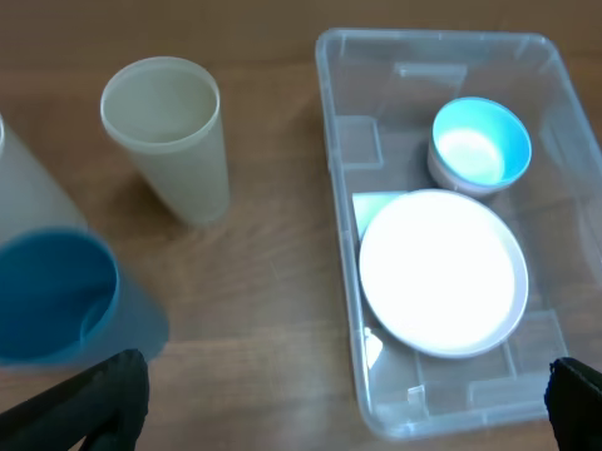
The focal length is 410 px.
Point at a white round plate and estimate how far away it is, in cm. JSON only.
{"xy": [442, 258], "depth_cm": 45.8}
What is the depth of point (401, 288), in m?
0.44
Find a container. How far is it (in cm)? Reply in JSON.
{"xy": [394, 74], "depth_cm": 47.3}
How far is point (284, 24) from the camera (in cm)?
52.2
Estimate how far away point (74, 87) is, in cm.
51.5
